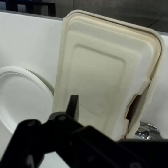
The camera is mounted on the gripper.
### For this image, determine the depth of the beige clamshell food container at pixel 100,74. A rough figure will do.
24 cm.

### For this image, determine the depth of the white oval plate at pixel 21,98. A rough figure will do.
44 cm.

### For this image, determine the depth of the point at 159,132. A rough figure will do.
30 cm.

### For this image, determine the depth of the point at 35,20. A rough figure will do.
34 cm.

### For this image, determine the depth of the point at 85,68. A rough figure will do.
24 cm.

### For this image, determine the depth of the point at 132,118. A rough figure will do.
28 cm.

